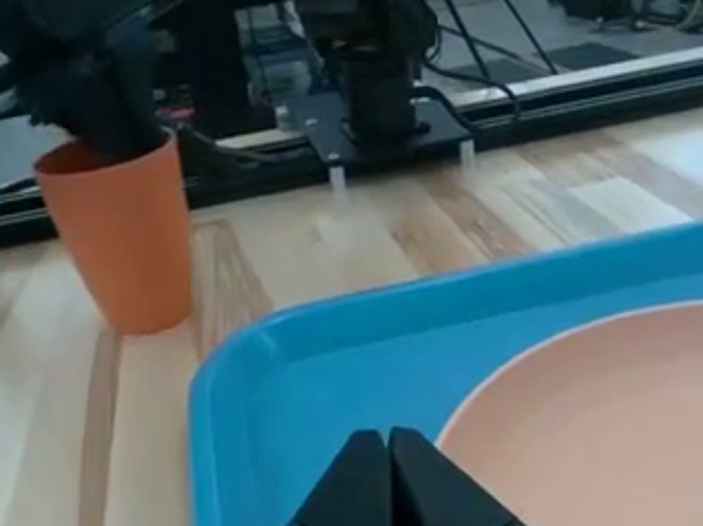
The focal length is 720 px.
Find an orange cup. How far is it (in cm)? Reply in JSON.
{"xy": [116, 204], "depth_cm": 37.5}
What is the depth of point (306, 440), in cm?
31.2
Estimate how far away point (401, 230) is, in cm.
48.3
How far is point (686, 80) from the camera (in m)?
0.612
